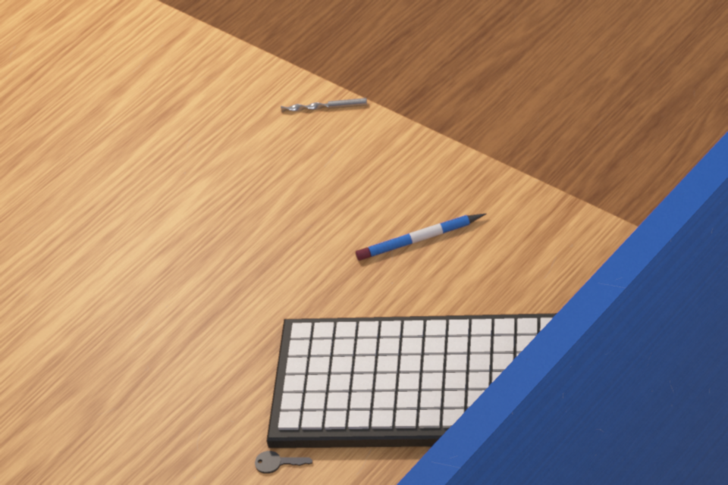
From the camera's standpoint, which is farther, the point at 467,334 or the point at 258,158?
the point at 258,158

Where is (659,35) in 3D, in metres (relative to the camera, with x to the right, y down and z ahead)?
(0.477, -0.333, 3.011)

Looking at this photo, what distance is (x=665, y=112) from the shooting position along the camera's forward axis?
9.470ft

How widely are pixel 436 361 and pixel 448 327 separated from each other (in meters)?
0.039

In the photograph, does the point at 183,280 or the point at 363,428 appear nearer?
the point at 363,428

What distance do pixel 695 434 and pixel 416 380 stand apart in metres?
0.378

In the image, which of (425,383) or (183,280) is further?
(183,280)

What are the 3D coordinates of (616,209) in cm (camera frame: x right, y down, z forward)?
(37.3, -4.9, 275.7)

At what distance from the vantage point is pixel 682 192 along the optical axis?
1045 millimetres

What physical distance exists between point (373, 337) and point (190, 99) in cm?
38.3

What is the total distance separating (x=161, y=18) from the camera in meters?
1.912

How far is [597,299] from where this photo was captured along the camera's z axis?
99.8 centimetres

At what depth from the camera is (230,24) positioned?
3.166 m

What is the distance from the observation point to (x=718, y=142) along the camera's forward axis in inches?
42.07

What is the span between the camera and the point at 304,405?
1.515m

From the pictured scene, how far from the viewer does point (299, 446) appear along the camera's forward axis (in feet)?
4.931

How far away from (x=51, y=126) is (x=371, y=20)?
1372 millimetres
